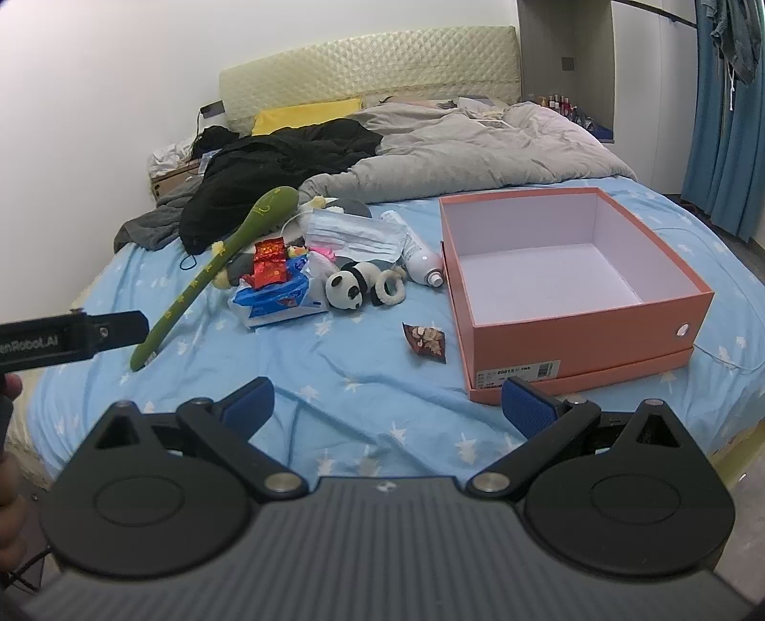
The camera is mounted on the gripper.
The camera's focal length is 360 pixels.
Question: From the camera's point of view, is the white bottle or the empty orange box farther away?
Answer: the white bottle

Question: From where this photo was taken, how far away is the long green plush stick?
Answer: approx. 0.569 m

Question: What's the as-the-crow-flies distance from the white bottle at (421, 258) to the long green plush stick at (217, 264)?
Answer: approx. 0.352 m

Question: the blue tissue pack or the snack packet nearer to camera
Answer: the snack packet

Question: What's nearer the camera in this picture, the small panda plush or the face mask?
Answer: the small panda plush

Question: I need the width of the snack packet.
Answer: approx. 0.050 m

